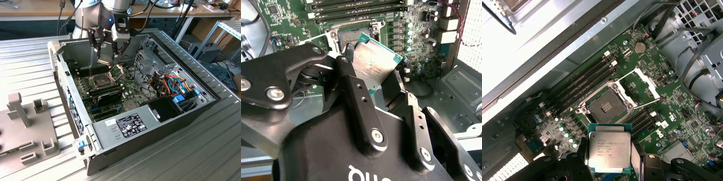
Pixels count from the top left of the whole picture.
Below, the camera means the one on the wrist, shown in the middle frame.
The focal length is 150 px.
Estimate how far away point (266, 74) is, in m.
0.068
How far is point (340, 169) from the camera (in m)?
0.055
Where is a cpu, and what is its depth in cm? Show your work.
Position in the image: (374, 62)
Opposite edges: (353, 53), (387, 76)
Size in the image = sqrt((387 - 353)^2 + (76 - 53)^2) = 41 px
Real size ≈ 4.3 cm
Distance from the camera = focal length * real size / size in the image = 150 * 4.3 / 41 = 15.7 cm
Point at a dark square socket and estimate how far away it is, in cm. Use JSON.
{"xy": [354, 37], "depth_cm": 25.8}
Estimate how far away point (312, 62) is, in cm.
9.8
